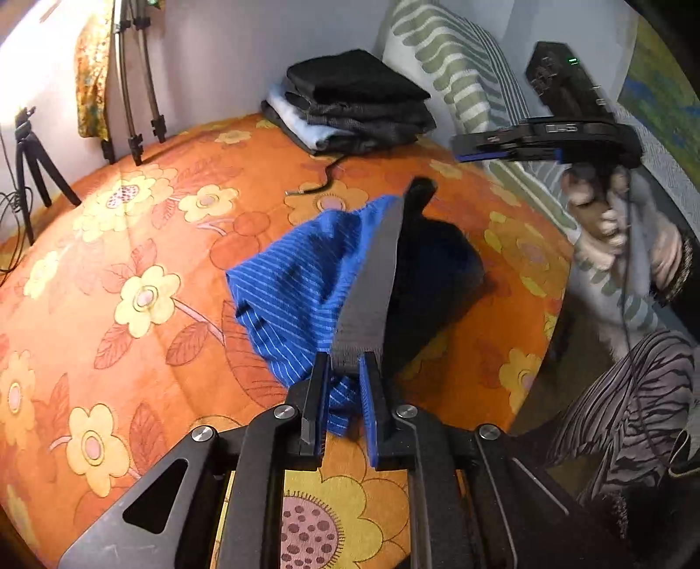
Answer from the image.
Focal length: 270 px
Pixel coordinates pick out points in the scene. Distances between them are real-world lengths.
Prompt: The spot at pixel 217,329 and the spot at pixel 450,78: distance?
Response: 653mm

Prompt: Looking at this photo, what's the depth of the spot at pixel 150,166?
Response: 298mm

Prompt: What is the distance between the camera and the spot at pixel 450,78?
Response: 428mm

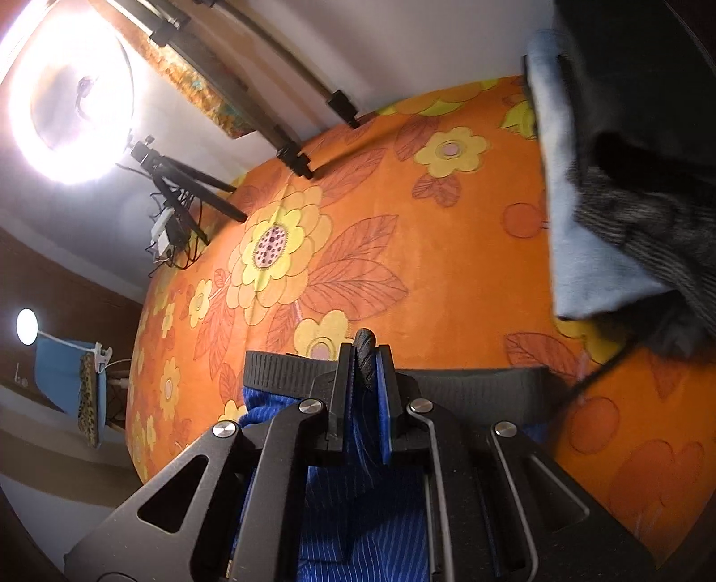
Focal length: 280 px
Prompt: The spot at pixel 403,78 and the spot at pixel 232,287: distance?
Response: 321mm

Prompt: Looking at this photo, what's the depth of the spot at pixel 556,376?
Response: 117mm

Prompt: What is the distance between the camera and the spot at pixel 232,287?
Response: 309mm

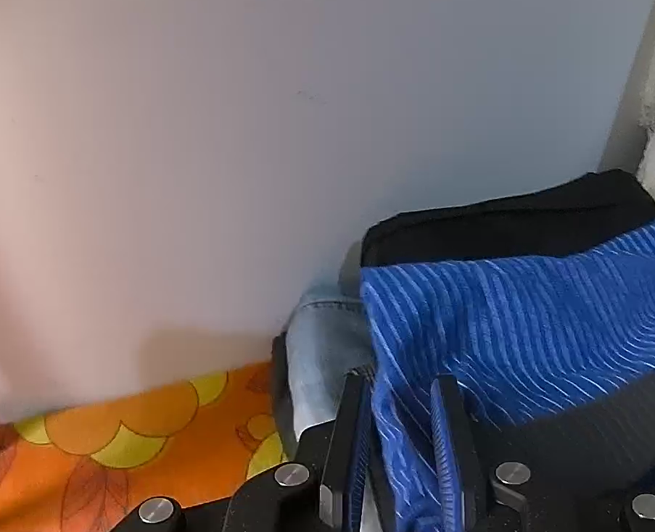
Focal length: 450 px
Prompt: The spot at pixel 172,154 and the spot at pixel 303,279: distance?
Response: 114mm

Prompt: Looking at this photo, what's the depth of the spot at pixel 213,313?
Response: 265mm

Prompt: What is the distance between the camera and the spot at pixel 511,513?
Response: 64mm

